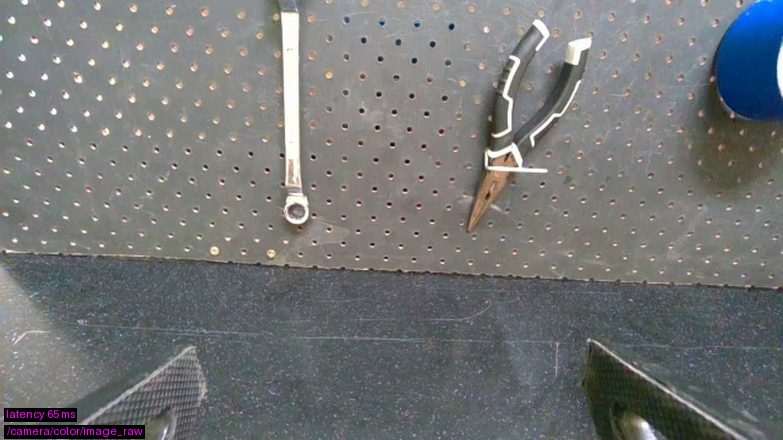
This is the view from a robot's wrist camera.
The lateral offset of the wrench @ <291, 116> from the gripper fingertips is 8.8 cm left.
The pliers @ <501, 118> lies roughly 25.3 cm from the fingertips.
